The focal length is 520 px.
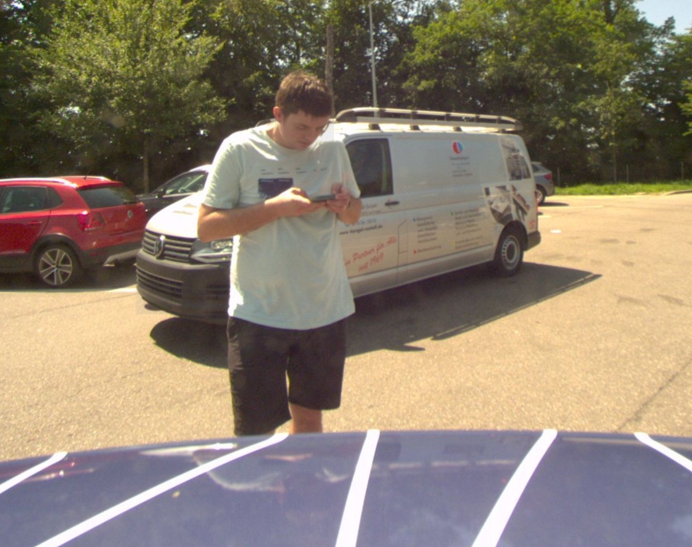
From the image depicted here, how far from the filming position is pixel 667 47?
32.0m

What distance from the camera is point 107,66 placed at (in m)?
15.4

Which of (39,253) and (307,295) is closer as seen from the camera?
(307,295)

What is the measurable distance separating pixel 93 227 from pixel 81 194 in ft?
1.78

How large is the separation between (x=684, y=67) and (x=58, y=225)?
44068mm

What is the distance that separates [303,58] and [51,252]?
2392cm

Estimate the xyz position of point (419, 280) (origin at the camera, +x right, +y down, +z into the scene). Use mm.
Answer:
(797, 56, 5558)

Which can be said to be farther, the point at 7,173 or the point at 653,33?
the point at 653,33

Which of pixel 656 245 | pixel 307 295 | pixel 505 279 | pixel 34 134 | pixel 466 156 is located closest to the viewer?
pixel 307 295

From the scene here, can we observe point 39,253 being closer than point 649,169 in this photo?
Yes

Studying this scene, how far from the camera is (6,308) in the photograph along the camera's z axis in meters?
7.01

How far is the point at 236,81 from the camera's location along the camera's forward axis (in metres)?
21.9

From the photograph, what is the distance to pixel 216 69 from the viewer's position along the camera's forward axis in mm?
22868

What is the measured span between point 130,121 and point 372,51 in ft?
53.6

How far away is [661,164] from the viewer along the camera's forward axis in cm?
3343

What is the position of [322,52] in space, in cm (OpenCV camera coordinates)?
(-128, -1256, 2822)

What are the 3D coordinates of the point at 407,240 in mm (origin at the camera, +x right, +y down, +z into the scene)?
(638, -349, 5315)

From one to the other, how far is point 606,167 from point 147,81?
26925mm

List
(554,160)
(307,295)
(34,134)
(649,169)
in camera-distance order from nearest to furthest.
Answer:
(307,295) → (34,134) → (554,160) → (649,169)

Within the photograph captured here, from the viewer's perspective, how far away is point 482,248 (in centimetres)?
636

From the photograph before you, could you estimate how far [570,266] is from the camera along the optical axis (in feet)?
26.3

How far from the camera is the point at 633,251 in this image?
354 inches

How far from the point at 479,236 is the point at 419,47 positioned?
2290 cm
